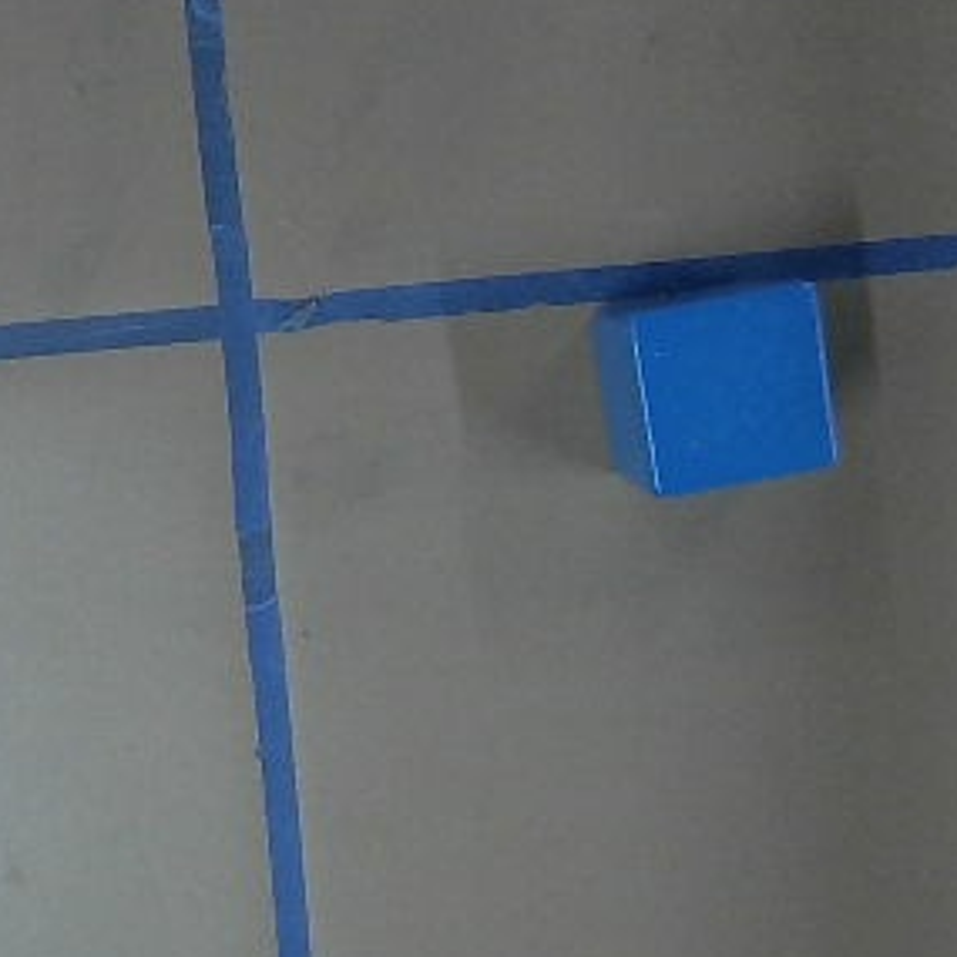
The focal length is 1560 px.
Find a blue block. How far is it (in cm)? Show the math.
Location: (716, 381)
Endpoints: (606, 404), (826, 377)
Apparent span = sqrt((826 - 606)^2 + (404 - 377)^2) = 222 px
Physical span: about 5.8 cm
Distance = focal length * physical span / apparent span = 1560 * 5.8 / 222 = 40.8 cm
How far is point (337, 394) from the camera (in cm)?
45.3
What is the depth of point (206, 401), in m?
0.453
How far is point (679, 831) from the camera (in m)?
0.477
